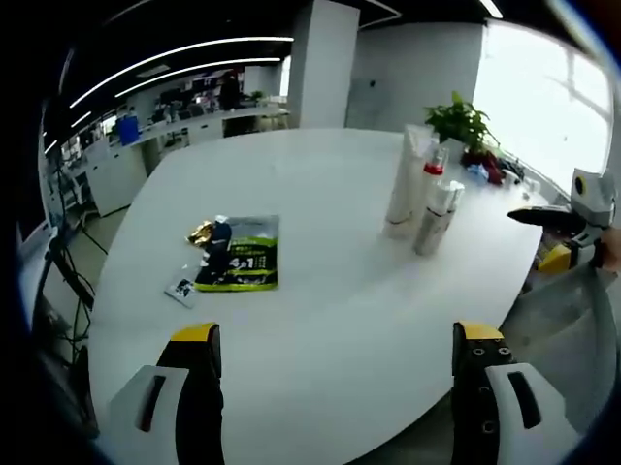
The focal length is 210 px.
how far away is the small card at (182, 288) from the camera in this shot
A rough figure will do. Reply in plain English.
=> Its depth is about 217 mm.
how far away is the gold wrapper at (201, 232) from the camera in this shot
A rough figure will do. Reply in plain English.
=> Its depth is about 301 mm.
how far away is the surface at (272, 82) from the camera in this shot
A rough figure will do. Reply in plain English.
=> Its depth is about 3926 mm.
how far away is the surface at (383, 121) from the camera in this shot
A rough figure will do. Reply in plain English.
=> Its depth is about 2718 mm.
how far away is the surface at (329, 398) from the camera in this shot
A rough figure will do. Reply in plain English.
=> Its depth is about 148 mm.
